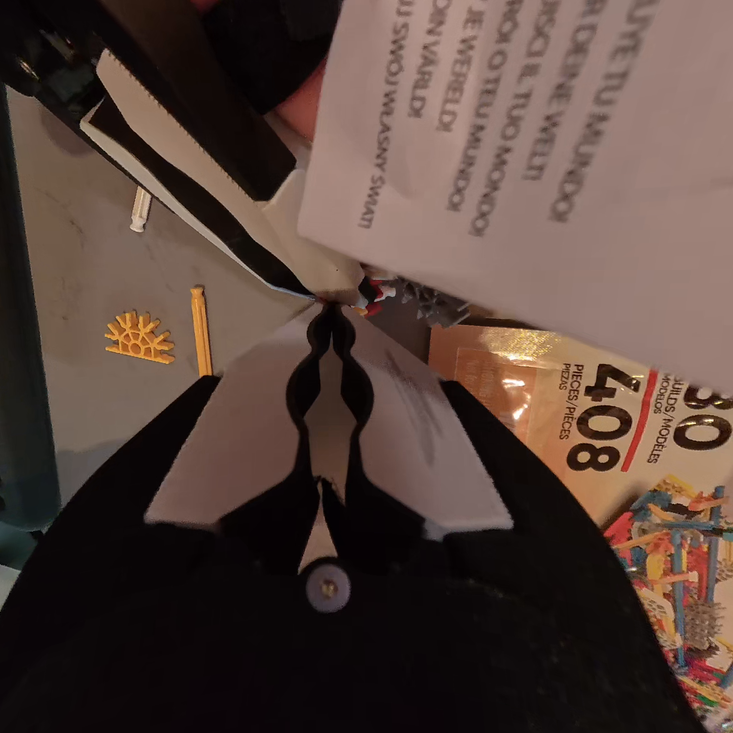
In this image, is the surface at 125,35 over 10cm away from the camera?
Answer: No
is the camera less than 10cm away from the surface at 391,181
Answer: Yes
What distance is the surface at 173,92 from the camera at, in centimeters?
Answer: 6.4
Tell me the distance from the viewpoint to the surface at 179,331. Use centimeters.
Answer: 19.1
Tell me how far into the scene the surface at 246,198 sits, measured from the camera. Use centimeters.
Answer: 8.8
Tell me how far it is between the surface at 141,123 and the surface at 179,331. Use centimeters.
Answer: 12.4
